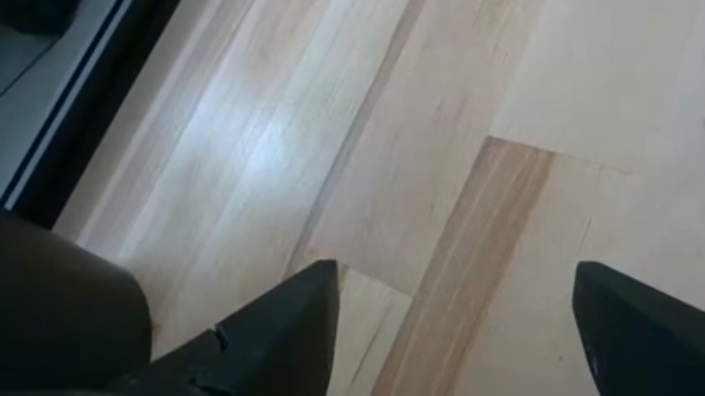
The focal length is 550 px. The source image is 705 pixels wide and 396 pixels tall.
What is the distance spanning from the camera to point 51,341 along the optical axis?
17.3cm

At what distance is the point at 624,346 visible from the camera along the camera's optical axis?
8.3 cm

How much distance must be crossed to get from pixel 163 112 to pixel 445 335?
0.554 ft

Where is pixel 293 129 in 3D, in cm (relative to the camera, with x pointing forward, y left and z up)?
(20.5, 2.1, 2.5)

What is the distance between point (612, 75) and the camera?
14.6cm

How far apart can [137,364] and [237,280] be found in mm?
46

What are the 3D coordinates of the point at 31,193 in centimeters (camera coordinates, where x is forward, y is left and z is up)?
(26.5, 14.6, 0.2)

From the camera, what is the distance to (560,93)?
0.501 feet

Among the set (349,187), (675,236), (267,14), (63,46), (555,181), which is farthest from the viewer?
(63,46)

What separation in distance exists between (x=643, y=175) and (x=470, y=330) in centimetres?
6.1

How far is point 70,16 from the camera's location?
2311mm

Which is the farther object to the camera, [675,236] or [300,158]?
[300,158]

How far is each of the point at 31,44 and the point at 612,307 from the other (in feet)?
9.13

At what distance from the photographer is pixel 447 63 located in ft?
0.58

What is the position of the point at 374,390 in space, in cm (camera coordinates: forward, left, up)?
(15.4, -0.7, -5.4)

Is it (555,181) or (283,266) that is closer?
(555,181)

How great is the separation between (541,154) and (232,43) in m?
0.15

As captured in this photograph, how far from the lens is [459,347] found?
14.5cm

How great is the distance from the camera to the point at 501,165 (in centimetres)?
15.6

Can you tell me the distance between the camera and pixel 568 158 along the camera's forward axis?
0.14 metres

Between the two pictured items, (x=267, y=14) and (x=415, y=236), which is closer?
(x=415, y=236)

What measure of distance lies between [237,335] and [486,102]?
117 mm

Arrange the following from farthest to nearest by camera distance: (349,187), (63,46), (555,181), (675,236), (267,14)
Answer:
(63,46) > (267,14) > (349,187) > (555,181) > (675,236)
